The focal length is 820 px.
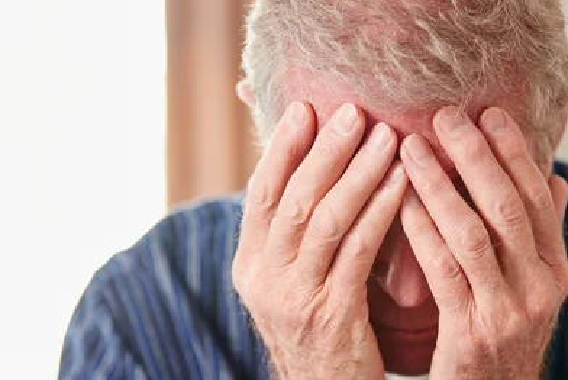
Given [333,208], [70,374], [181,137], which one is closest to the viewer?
[333,208]

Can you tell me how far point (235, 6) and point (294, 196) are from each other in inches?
65.3

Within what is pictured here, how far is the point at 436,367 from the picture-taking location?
78cm

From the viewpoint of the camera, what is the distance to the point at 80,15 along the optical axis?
7.73ft

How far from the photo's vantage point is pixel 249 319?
995mm

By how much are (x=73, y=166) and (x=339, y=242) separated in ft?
5.62

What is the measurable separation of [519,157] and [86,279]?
1815 millimetres

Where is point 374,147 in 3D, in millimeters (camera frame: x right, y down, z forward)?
(80, -38, 726)

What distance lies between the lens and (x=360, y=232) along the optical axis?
2.44ft

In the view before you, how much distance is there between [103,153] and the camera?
234cm

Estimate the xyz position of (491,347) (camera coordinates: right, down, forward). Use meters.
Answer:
(0.19, 0.15, 0.76)

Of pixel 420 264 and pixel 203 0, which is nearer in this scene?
pixel 420 264

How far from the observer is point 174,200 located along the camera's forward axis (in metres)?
2.28

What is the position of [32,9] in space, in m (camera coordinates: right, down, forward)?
(-0.72, -0.51, 2.36)

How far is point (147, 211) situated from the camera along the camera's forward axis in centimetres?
234

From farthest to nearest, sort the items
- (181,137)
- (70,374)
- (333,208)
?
(181,137)
(70,374)
(333,208)

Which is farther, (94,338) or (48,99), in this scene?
(48,99)

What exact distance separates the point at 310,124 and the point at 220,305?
0.36 metres

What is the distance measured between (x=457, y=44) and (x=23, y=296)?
1882 mm

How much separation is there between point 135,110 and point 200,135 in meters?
0.21

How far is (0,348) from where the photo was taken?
2.33 m

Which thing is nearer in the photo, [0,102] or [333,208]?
[333,208]

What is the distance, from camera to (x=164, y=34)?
231 centimetres
